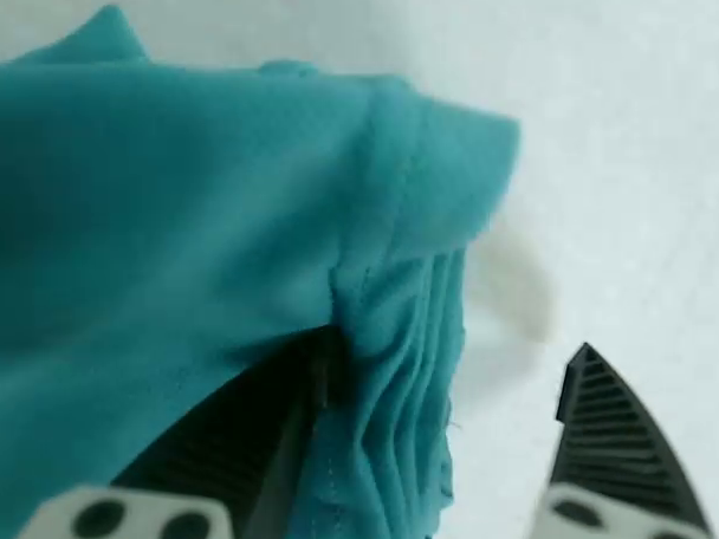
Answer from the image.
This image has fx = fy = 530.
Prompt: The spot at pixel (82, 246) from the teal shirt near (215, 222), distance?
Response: about 29 mm

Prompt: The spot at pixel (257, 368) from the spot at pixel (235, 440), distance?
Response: about 21 mm

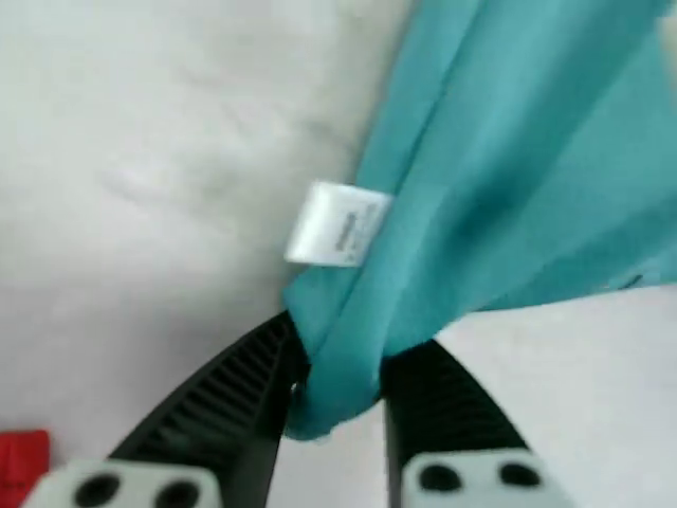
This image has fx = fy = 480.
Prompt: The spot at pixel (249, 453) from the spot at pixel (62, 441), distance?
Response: about 82 mm

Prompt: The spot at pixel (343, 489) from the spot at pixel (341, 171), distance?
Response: about 105 mm

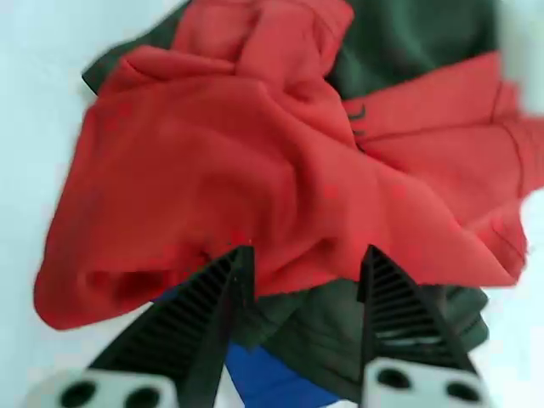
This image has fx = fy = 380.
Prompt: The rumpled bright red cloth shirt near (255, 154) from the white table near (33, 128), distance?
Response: about 222 mm

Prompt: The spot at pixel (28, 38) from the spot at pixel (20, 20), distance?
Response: about 17 mm

